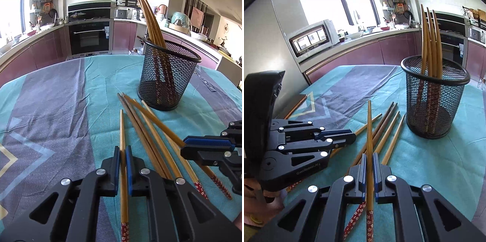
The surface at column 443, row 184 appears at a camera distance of 9.9 cm.
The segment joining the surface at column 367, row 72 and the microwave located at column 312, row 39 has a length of 63.9 cm.
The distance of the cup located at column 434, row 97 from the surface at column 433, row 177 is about 9.6 cm.
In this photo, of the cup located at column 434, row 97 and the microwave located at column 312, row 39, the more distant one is the microwave.
